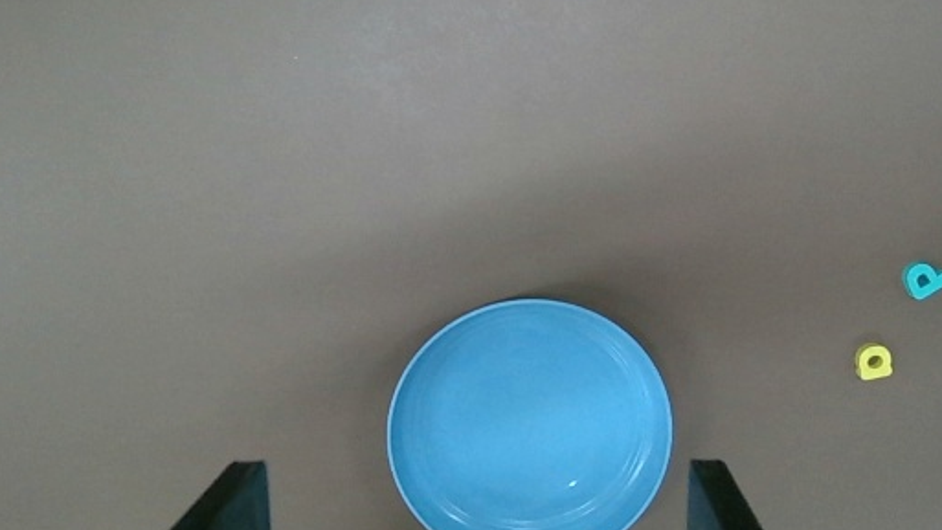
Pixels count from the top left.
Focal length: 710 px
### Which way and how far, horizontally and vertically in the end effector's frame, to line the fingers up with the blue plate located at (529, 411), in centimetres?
1.3 to the right, then 11.4 down

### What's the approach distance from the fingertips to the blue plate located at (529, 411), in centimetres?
33.6

